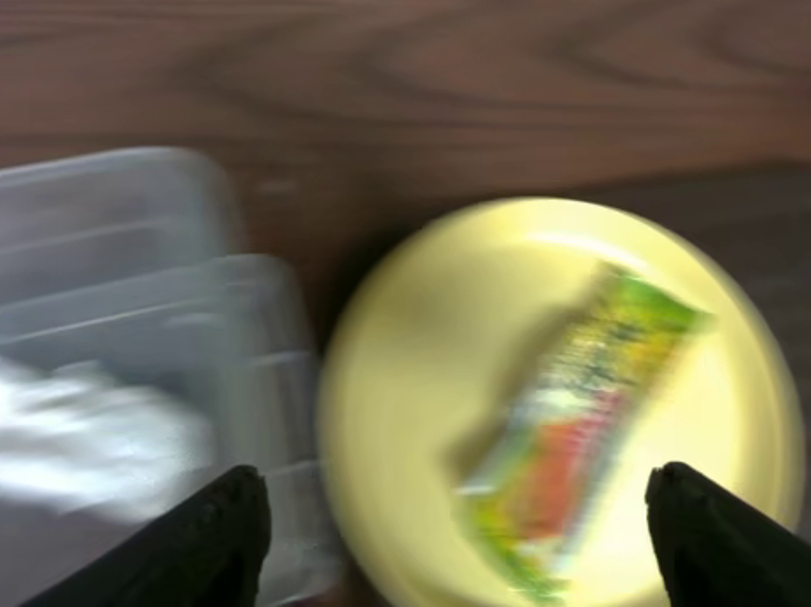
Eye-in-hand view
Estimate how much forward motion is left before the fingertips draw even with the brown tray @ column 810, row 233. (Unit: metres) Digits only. 0.20
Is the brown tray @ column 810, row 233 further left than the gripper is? No.
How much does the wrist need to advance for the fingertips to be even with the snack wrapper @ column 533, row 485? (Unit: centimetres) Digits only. 10
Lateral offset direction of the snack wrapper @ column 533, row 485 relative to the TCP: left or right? right
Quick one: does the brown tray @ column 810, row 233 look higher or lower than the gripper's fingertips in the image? Higher.
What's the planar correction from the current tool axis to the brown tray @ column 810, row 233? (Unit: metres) right 0.18; down 0.03
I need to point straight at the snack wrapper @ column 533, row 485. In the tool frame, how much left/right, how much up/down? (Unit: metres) right 0.03; down 0.10
